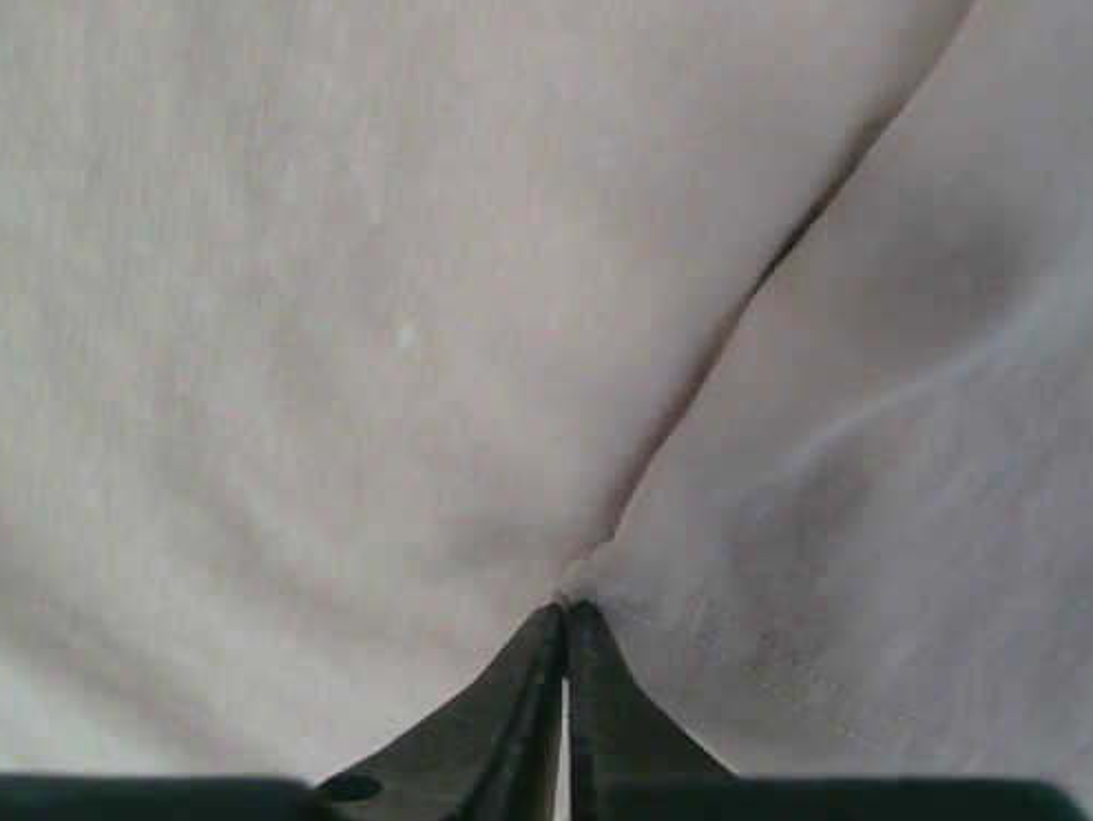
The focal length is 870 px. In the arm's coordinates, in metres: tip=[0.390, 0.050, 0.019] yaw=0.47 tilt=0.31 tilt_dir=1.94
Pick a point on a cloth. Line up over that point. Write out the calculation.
Cloth: pixel (317, 326)
Spot straight below the gripper: (566, 618)
Offset right in the picture ≈ -0.033 m
Offset up in the picture ≈ 0.055 m
Picture right, in the arm's axes = (cos(yaw), sin(yaw)) = (cos(0.47), sin(0.47)) = (0.892, 0.453)
Picture up, in the arm's axes = (-sin(yaw), cos(yaw)) = (-0.453, 0.892)
Move = offset right × picture right + offset up × picture up = -0.033 × (0.892, 0.453) + 0.055 × (-0.453, 0.892) = (-0.054, 0.034) m
New position = tip + move = (0.390, 0.050) + (-0.054, 0.034) = (0.336, 0.084) m
Distance to move = √((-0.054)² + 0.034²) = 0.064 m
Lined up to begin with (within 0.02 m)? 0.064 ≥ 0.02, so no
